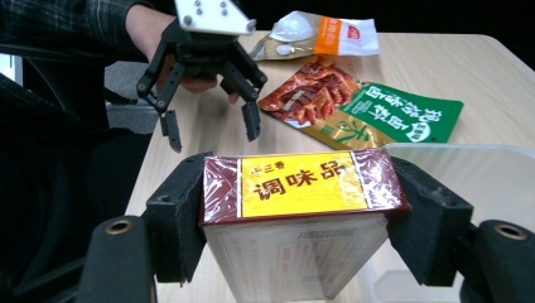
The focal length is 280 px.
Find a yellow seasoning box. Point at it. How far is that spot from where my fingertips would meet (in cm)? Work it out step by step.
Where the fingertips would meet: at (288, 167), depth: about 11.2 cm
Yellow seasoning box: at (299, 211), depth: about 6.4 cm
Ahead = object depth - fingertip depth = 6.4 - 11.2 = -4.8 cm
Right of the fingertips: about -0.1 cm
Down from the fingertips: about 0.8 cm
Total distance = sqrt(ahead^2 + right^2 + down^2) = sqrt((-4.8)^2 + (-0.1)^2 + 0.8^2) = 4.9 cm
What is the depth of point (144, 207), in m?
0.278
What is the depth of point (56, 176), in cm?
33.7
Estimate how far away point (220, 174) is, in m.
0.071
